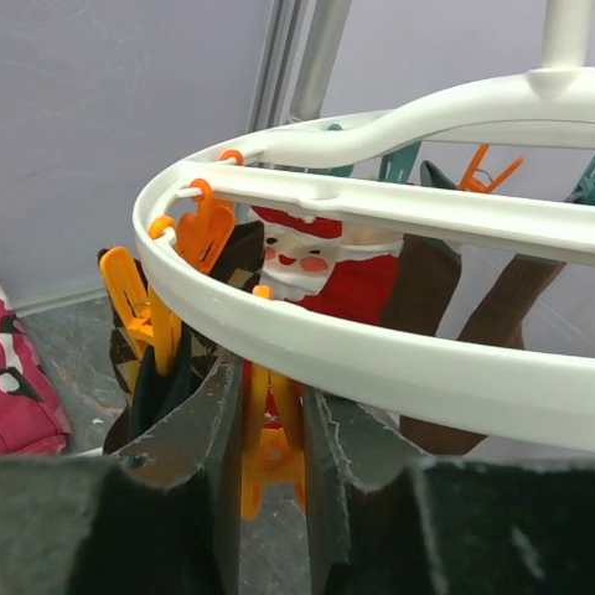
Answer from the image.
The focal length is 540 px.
gap between jaw tips and the orange clip seen at (267, 471)?
3.1 centimetres.
